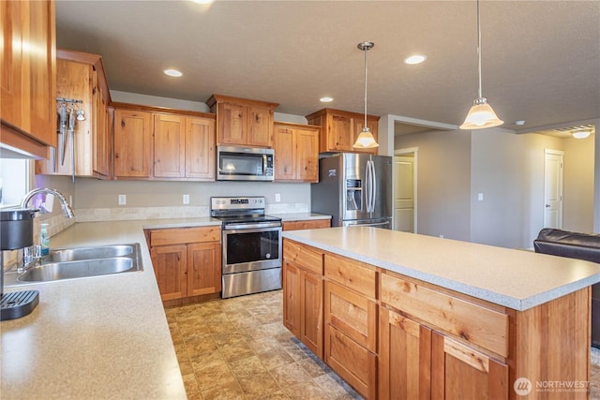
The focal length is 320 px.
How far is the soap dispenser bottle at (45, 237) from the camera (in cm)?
173.4
